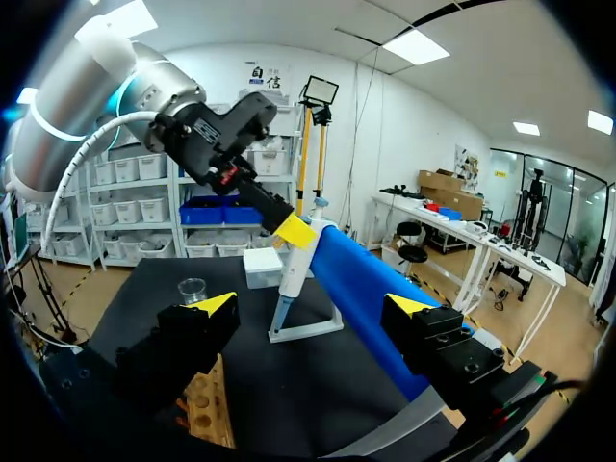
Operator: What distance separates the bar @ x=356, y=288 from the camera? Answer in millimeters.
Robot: 182 mm
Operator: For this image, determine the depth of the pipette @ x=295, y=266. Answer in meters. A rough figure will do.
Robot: 0.27 m
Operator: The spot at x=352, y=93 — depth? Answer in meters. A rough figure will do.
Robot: 2.23 m
